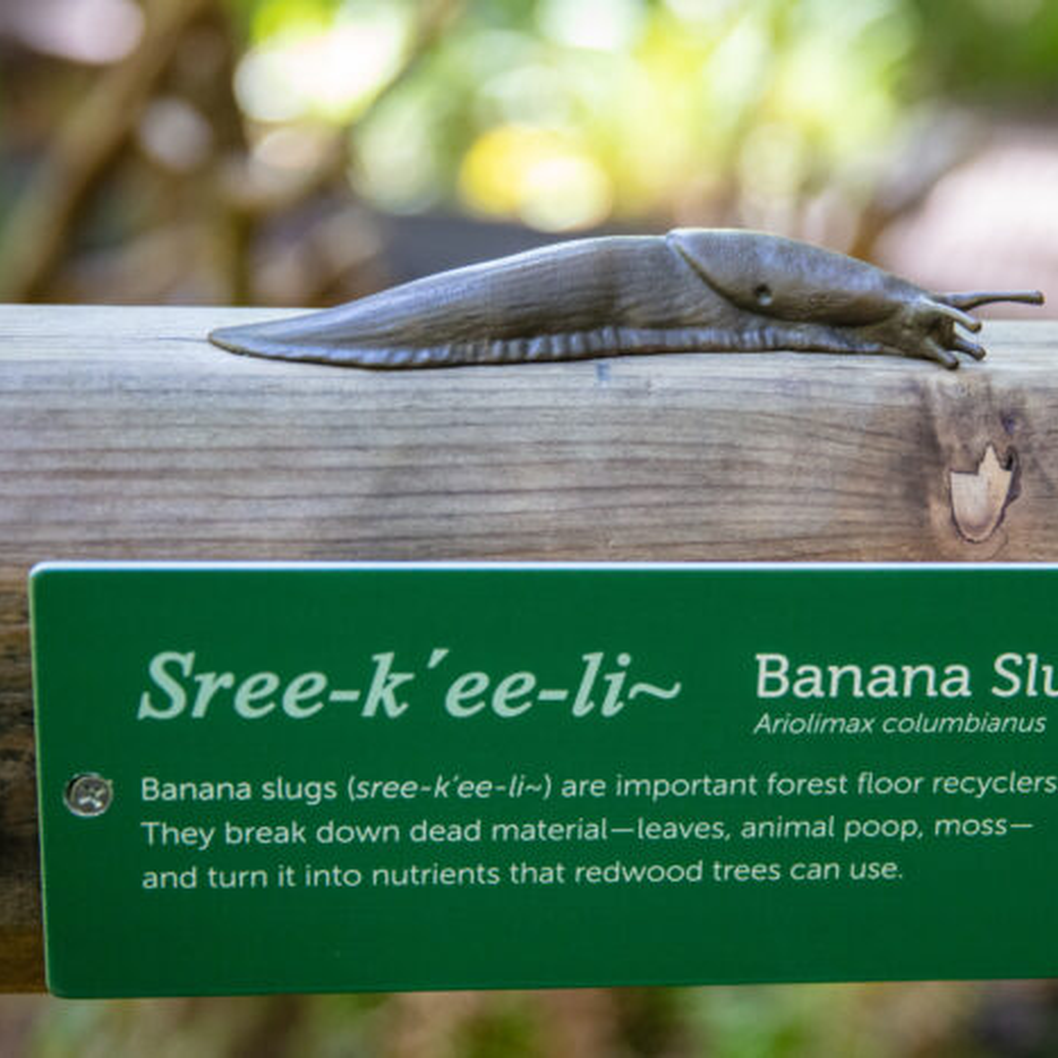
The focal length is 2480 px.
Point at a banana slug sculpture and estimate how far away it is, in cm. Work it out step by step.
Pixel: (633, 311)
Edge pixels: (211, 338), (1041, 297)
Size in pixels = sqrt((1041 - 211)^2 + (338 - 297)^2) = 831 px
True size ≈ 16.0 cm
Depth = focal length * true size / size in pixels = 2480 * 16.0 / 831 = 47.7 cm
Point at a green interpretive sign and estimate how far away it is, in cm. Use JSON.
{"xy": [603, 773], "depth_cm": 45.4}
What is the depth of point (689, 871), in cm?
46.3
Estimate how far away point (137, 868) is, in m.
0.449
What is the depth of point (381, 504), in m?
0.443
